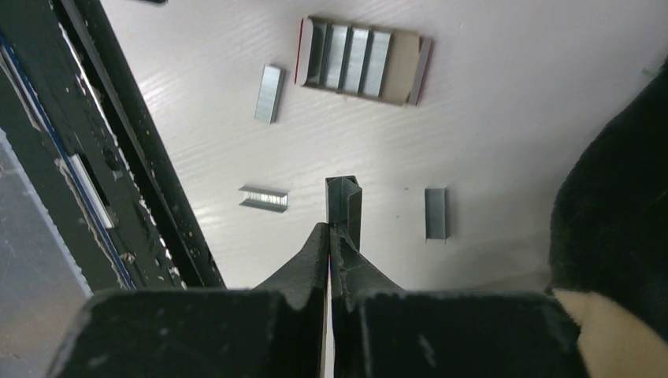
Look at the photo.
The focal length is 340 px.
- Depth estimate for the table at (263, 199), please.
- Its depth is about 25.5 centimetres.
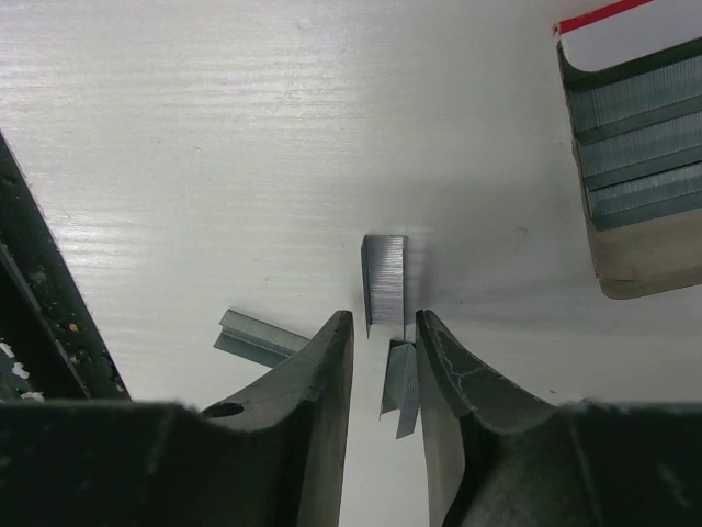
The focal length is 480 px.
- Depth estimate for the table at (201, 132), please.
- Its depth is about 13.3 centimetres.
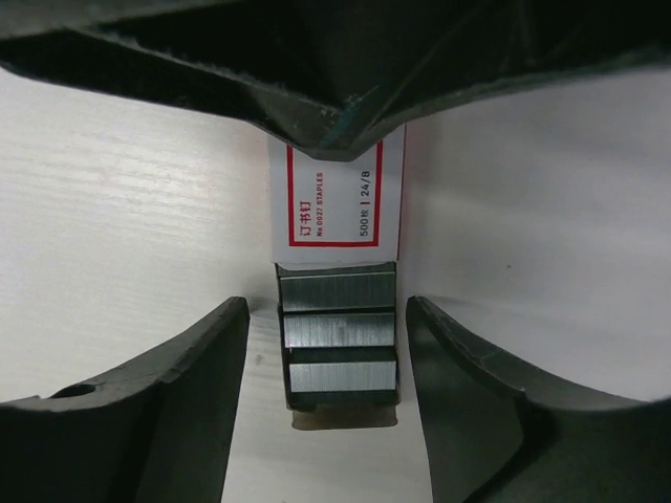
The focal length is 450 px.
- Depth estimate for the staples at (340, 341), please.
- Its depth is about 14.9 centimetres.
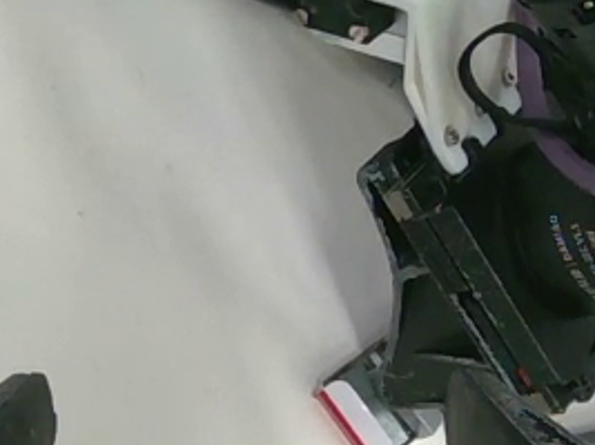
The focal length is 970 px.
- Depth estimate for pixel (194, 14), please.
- Its depth is about 44.1 centimetres.
